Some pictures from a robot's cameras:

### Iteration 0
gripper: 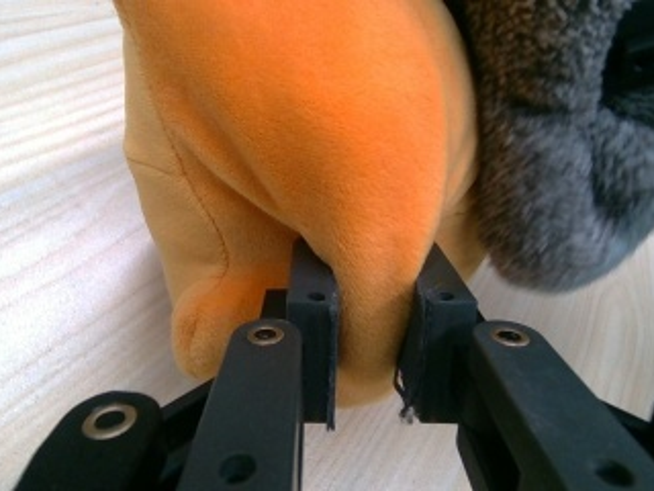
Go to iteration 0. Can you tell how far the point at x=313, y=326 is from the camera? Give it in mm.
76 mm
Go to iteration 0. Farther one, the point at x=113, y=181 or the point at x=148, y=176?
the point at x=113, y=181

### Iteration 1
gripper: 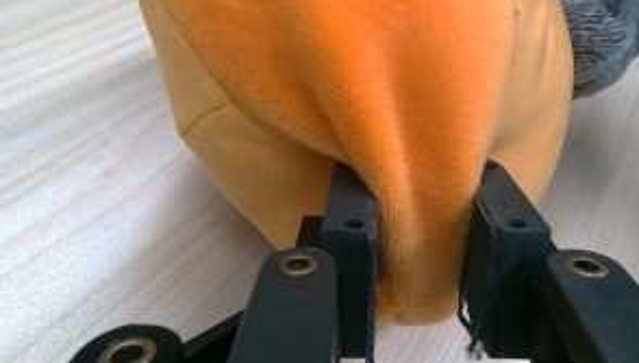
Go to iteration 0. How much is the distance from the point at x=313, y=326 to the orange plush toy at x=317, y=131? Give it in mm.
37 mm
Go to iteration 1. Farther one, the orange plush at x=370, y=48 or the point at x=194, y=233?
the point at x=194, y=233
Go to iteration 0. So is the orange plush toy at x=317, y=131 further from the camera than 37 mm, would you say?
yep
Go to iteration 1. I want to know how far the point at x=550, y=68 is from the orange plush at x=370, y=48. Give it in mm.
61 mm
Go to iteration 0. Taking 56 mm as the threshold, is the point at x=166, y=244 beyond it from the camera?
yep
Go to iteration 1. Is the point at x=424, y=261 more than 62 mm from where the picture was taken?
yep
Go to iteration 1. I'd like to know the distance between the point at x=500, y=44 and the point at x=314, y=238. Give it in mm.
53 mm
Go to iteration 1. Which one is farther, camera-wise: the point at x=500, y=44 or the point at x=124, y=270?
the point at x=124, y=270
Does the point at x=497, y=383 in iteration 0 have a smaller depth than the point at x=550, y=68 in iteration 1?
yep
